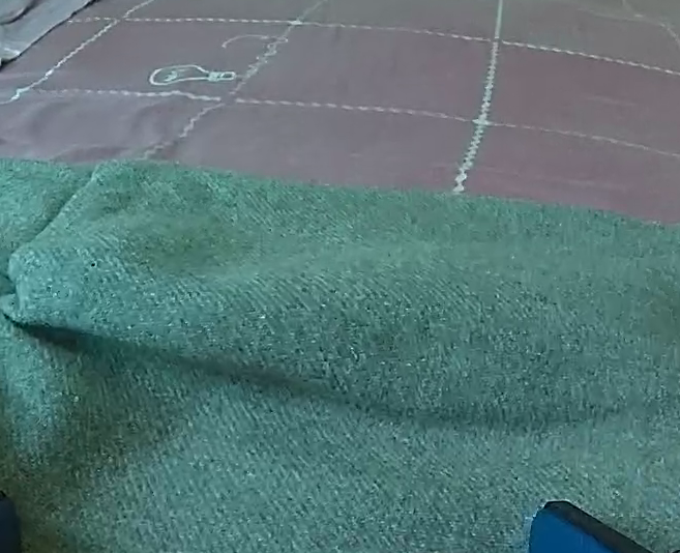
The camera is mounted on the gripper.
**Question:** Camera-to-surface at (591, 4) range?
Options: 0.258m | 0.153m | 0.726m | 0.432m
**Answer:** 0.726m

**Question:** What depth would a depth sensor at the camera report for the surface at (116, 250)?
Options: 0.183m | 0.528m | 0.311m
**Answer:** 0.183m

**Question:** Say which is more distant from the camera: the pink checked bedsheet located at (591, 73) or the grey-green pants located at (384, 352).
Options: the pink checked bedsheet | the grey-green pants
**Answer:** the pink checked bedsheet

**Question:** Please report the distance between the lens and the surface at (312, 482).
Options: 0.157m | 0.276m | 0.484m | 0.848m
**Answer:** 0.157m

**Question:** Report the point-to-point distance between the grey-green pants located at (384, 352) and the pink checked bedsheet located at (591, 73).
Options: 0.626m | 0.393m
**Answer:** 0.393m

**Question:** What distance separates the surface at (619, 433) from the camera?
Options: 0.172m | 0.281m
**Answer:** 0.172m

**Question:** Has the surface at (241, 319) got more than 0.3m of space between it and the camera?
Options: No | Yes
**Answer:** No

